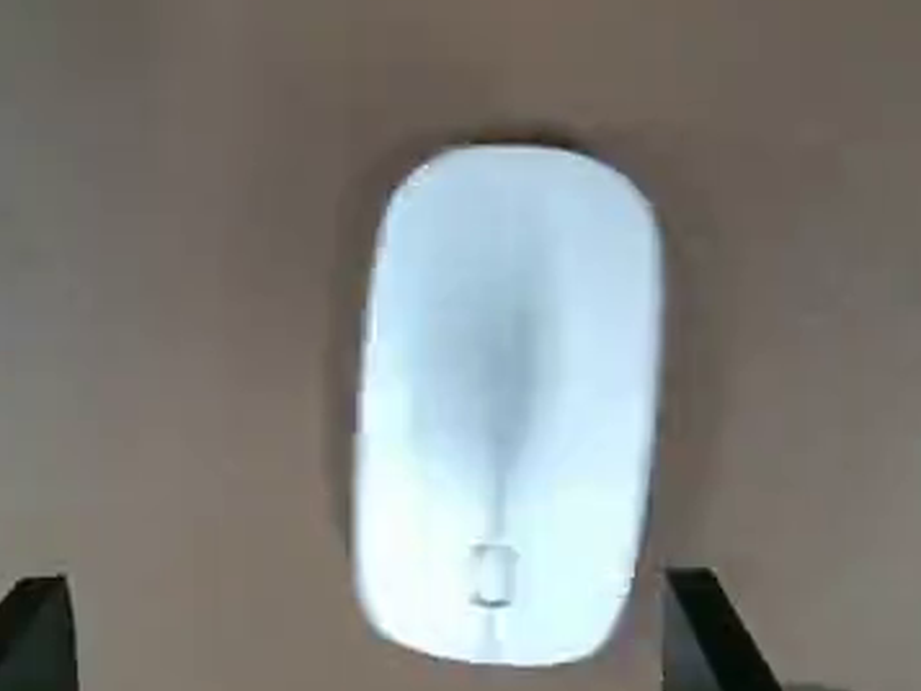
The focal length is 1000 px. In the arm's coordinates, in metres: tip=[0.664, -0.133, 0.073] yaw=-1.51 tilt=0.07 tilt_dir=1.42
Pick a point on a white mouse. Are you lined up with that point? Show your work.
White mouse: pixel (517, 277)
Going straight down, the gripper lands at: (413, 454)
Error right in the picture ≈ 0.022 m
Error up in the picture ≈ 0.039 m
Picture right, in the arm's axes = (cos(yaw), sin(yaw)) = (cos(-1.51), sin(-1.51)) = (0.061, -0.998)
Picture up, in the arm's axes = (-sin(yaw), cos(yaw)) = (0.998, 0.061)
Move = error right × picture right + error up × picture up = 0.022 × (0.061, -0.998) + 0.039 × (0.998, 0.061) = (0.040, -0.020) m
New position = tip + move = (0.664, -0.133) + (0.040, -0.020) = (0.704, -0.153) m
Length of the move = √(0.040² + (-0.020)²) = 0.045 m
Lined up (within 0.02 m)? 0.045 ≥ 0.02, so no
